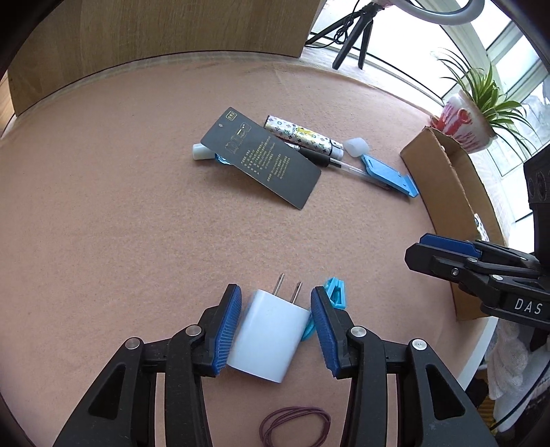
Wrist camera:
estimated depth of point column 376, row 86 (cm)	35.3
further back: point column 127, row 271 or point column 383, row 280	point column 383, row 280
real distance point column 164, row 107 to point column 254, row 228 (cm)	15.7
